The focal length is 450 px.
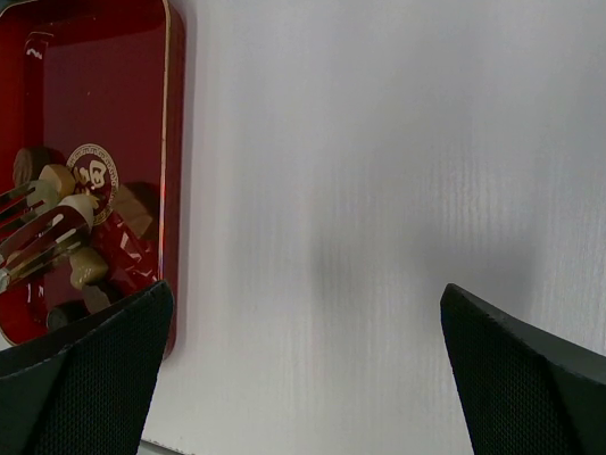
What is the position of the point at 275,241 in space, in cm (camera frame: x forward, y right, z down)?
(24.1, -1.5, 0.8)

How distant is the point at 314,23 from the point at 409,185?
0.096 meters

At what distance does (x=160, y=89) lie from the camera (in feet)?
0.891

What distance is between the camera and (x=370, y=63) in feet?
0.698

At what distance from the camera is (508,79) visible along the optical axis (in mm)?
186

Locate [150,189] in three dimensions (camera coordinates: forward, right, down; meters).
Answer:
(0.276, -0.093, -0.023)

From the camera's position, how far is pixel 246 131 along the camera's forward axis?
9.70 inches

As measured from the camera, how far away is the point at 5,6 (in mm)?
315

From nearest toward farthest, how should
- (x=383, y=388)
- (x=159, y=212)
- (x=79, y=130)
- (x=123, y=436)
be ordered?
(x=123, y=436) < (x=383, y=388) < (x=159, y=212) < (x=79, y=130)

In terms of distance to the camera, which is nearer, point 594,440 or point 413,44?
point 594,440

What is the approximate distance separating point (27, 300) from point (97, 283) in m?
0.091

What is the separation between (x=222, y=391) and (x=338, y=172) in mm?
147

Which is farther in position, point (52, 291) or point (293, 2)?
point (52, 291)

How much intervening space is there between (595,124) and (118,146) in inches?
10.31

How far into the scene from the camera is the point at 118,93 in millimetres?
288

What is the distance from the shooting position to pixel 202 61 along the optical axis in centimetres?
25.8

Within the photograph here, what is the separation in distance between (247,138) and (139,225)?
0.083 meters

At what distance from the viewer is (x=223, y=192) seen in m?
0.255

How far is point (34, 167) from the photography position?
311 millimetres

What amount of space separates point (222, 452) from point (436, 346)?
0.150 m

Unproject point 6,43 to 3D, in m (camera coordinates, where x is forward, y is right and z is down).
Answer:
(0.318, -0.208, -0.129)

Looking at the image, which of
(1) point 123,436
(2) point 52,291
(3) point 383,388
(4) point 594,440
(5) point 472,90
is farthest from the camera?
(2) point 52,291

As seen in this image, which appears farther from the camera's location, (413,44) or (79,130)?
(79,130)
